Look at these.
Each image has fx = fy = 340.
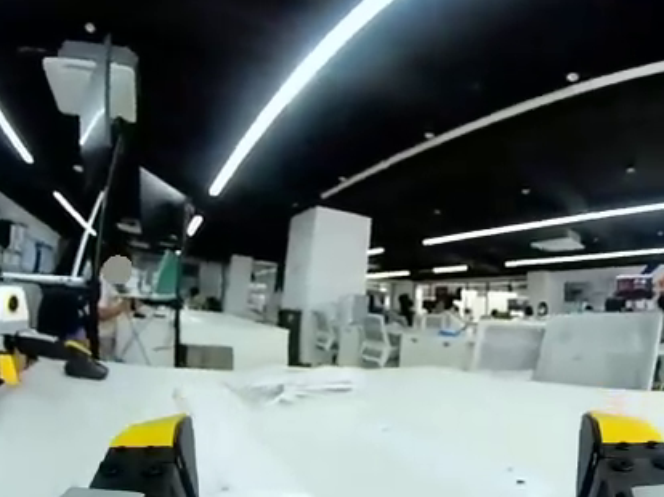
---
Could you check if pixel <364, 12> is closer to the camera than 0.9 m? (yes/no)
no

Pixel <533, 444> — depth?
0.33 m

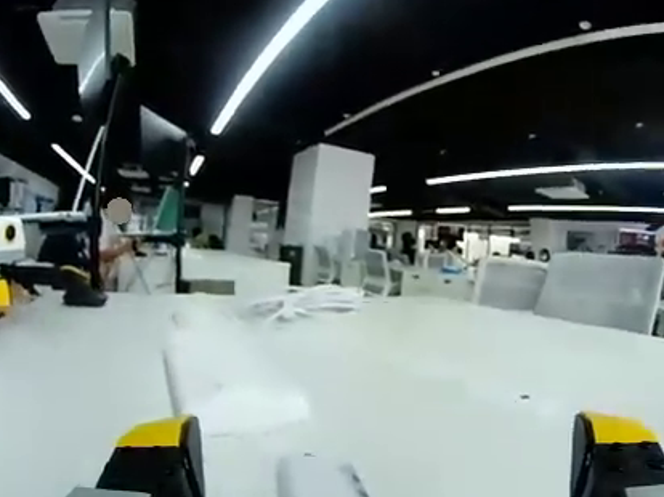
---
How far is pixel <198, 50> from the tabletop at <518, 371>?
3.80 m

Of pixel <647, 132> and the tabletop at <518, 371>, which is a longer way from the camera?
pixel <647, 132>

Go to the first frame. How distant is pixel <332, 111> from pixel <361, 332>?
2.41 m

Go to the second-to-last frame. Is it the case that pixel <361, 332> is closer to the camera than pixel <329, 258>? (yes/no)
yes

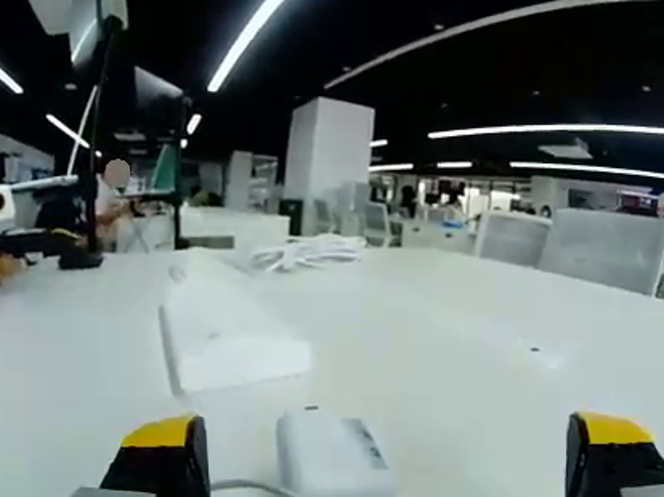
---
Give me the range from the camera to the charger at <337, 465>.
0.09 m

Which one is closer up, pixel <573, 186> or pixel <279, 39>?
pixel <279, 39>

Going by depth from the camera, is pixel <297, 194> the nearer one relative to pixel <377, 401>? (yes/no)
no

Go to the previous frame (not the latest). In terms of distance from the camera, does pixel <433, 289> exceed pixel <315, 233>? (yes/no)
no

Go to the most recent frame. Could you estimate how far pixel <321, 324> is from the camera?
0.33 m

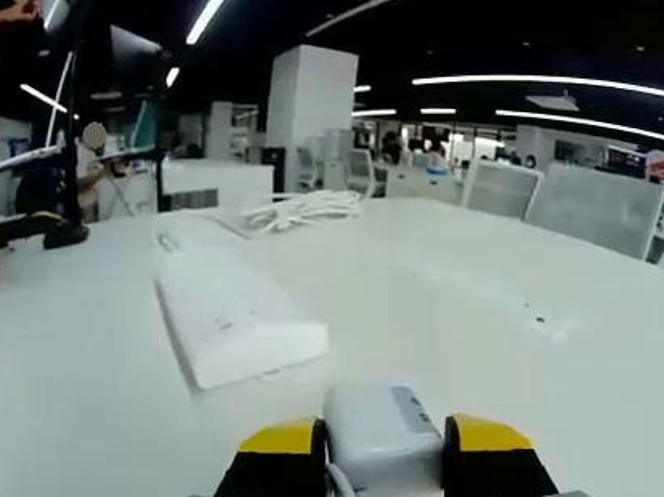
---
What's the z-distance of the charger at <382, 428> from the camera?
0.09 m

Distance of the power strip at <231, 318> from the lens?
0.21 m

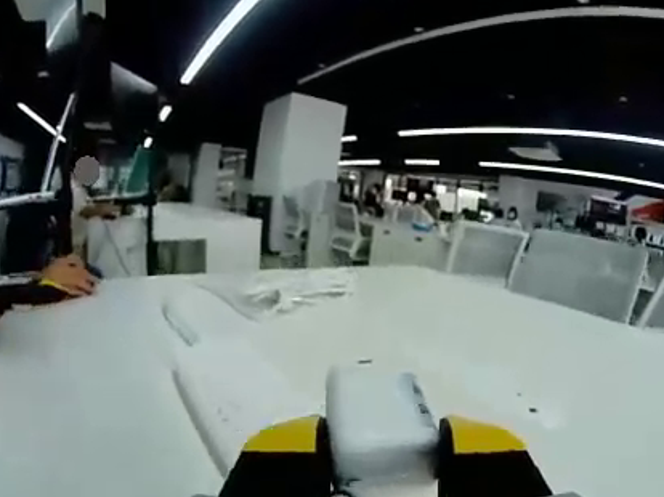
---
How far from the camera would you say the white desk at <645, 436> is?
0.20 m

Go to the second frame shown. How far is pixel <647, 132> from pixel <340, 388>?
4.06 m

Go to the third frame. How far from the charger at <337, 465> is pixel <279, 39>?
4.13 m

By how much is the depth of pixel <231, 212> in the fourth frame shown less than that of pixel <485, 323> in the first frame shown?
0.87 m

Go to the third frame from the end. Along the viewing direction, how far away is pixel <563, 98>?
3.09 m

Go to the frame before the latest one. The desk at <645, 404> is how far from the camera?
0.14 m

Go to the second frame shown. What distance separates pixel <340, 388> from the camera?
0.30 m

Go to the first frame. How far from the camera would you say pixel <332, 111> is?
3.07 m

